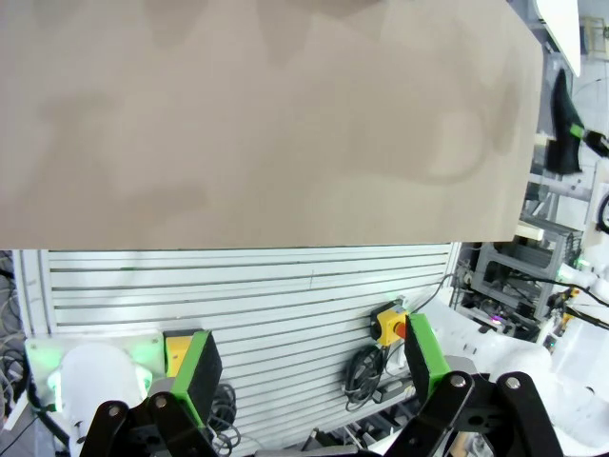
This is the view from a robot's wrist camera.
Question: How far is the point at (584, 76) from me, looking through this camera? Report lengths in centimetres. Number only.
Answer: 263.1

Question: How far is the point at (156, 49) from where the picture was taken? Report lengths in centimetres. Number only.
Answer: 29.3

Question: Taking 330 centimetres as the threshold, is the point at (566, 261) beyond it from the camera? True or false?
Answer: false

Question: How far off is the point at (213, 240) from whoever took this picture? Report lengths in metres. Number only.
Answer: 0.392

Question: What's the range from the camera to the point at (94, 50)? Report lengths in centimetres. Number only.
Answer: 25.8

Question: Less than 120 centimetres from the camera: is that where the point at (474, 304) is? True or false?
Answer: false

